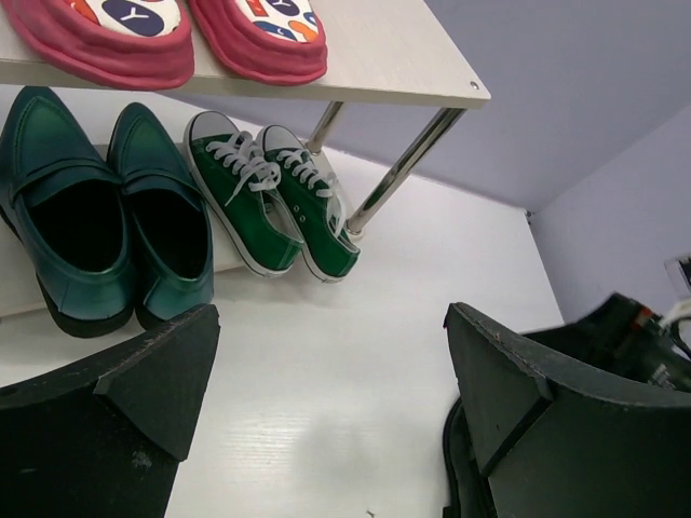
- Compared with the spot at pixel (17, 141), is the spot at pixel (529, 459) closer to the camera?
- Yes.
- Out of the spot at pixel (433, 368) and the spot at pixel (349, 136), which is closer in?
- The spot at pixel (433, 368).
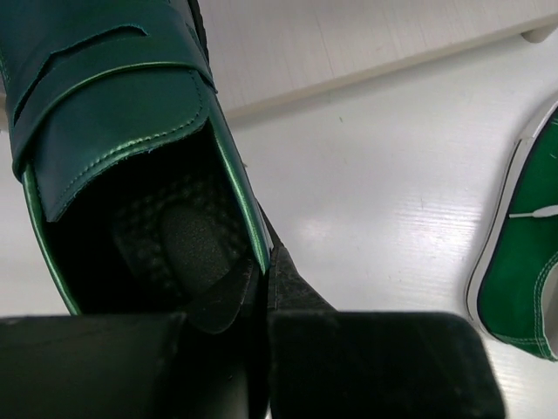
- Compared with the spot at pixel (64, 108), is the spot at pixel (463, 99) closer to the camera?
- No.
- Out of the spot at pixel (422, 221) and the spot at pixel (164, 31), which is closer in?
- The spot at pixel (164, 31).
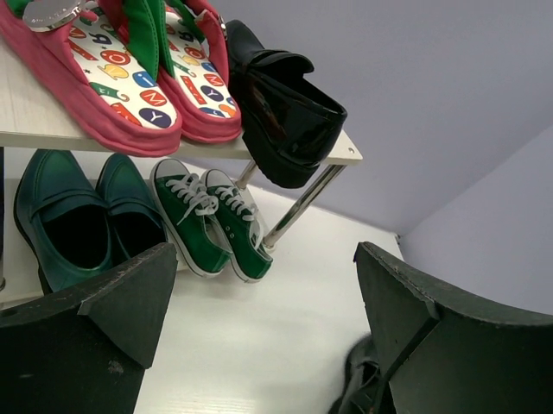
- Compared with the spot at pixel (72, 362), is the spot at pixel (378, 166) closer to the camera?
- No.
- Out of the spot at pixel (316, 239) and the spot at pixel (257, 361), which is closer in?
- The spot at pixel (257, 361).
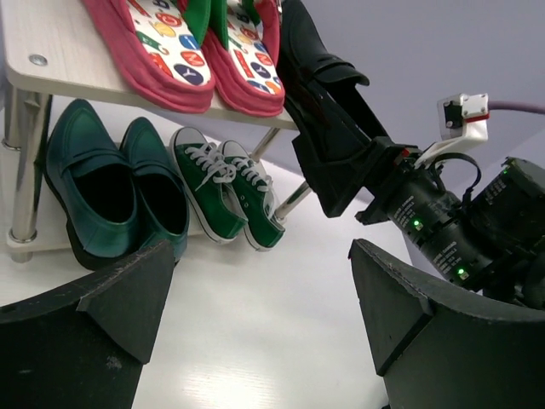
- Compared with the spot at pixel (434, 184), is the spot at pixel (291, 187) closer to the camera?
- No.
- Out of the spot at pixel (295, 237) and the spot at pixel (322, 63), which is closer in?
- The spot at pixel (322, 63).
